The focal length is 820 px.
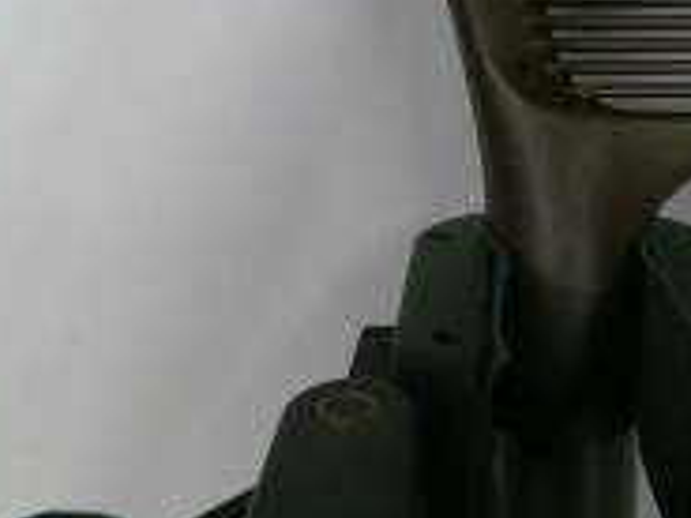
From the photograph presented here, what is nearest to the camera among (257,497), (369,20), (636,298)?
(257,497)

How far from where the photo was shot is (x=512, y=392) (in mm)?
94

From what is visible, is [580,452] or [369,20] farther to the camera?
[369,20]

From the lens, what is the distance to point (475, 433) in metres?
0.076

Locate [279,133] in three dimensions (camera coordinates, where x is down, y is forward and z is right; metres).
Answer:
(-0.018, 0.123, -0.009)

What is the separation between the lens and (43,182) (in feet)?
0.438

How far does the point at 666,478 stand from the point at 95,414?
0.088 m

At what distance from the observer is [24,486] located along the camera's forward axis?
137 mm

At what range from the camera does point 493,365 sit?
8.1 centimetres

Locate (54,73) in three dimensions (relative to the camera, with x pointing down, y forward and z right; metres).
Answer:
(-0.027, 0.132, -0.042)

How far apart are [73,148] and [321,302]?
0.144ft

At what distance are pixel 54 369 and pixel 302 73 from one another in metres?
0.060

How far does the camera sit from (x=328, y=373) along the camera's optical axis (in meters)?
0.124

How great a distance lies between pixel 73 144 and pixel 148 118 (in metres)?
0.012

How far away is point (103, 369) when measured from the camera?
133mm

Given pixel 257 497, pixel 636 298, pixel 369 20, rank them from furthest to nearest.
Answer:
pixel 369 20
pixel 636 298
pixel 257 497

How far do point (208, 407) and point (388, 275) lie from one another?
0.113ft

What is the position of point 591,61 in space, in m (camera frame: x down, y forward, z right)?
(-0.023, 0.093, 0.029)

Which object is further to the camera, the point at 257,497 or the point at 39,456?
the point at 39,456

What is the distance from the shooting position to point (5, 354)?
0.449 ft

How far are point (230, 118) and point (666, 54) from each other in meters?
0.064

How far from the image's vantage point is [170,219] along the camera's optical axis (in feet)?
0.422

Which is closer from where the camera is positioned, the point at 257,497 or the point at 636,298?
the point at 257,497
